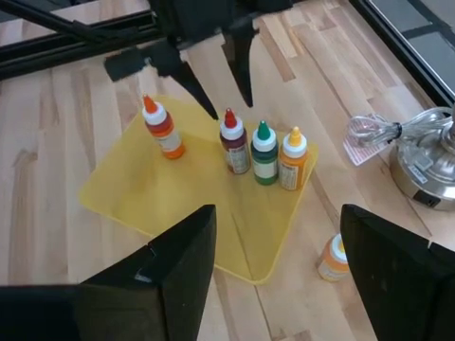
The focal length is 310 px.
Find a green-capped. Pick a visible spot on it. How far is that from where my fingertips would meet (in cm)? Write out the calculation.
Where the fingertips would meet: at (285, 221), depth: about 10.9 cm
Green-capped: at (264, 152), depth: about 36.7 cm
Ahead = object depth - fingertip depth = 36.7 - 10.9 = 25.8 cm
Right of the fingertips: about 0.0 cm
Down from the fingertips: about -3.7 cm
Total distance = sqrt(ahead^2 + right^2 + down^2) = sqrt(25.8^2 + 0.0^2 + (-3.7)^2) = 26.1 cm
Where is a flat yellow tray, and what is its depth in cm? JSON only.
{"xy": [171, 192], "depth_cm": 43.9}
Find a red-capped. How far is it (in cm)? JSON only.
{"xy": [232, 142], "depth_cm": 38.0}
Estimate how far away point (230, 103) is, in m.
0.52
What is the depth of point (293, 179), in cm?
39.8
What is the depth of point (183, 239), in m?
0.08
